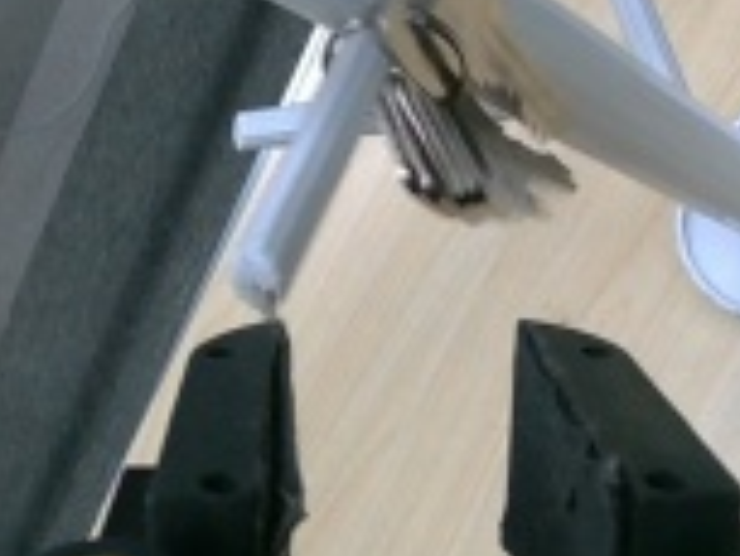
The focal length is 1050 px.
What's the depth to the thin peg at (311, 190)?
0.118 meters
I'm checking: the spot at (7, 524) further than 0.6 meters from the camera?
Yep
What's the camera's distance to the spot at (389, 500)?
0.362 meters
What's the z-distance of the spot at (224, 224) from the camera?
1.384 meters
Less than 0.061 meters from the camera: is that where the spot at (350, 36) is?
Nope
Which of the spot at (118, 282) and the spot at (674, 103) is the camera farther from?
The spot at (118, 282)
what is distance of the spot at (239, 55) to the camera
1.412 meters
